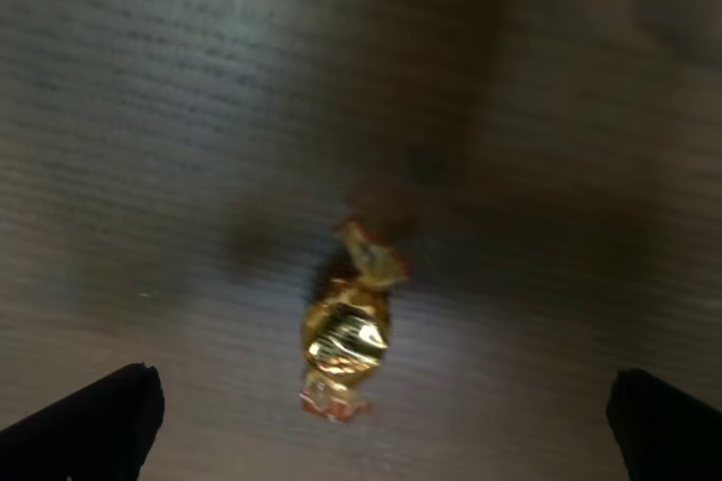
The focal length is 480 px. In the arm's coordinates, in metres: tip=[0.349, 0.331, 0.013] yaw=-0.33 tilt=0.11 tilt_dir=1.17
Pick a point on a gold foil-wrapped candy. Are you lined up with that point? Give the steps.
Gold foil-wrapped candy: pixel (345, 326)
Where the gripper would land: (392, 327)
Error right in the picture ≈ -0.010 m
Error up in the picture ≈ 0.001 m
Picture right, in the arm's axes = (cos(yaw), sin(yaw)) = (cos(-0.33), sin(-0.33)) = (0.946, -0.324)
Picture up, in the arm's axes = (-sin(yaw), cos(yaw)) = (0.324, 0.946)
Move = error right × picture right + error up × picture up = -0.010 × (0.946, -0.324) + 0.001 × (0.324, 0.946) = (-0.009, 0.004) m
New position = tip + move = (0.349, 0.331) + (-0.009, 0.004) = (0.340, 0.335) m
Distance to move = √((-0.009)² + 0.004²) = 0.010 m
Lined up (within 0.02 m)? 0.010 < 0.02, so yes
